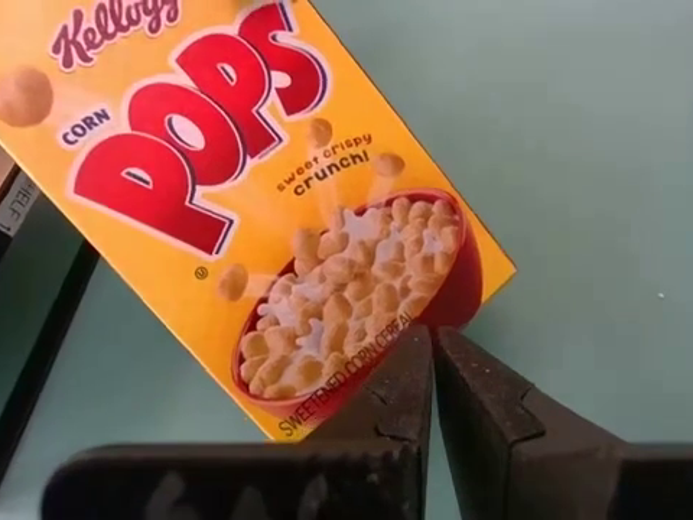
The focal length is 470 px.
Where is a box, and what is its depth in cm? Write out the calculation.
Pixel: (191, 116)
Endpoints: (102, 253), (337, 37)
Size in the image = sqrt((337 - 102)**2 + (253 - 37)**2) = 319 px
Physical size ~ 7.6 cm
Distance = focal length * physical size / size in the image = 470 * 7.6 / 319 = 11.2 cm
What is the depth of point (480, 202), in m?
0.174
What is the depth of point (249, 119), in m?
0.112
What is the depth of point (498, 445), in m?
0.061
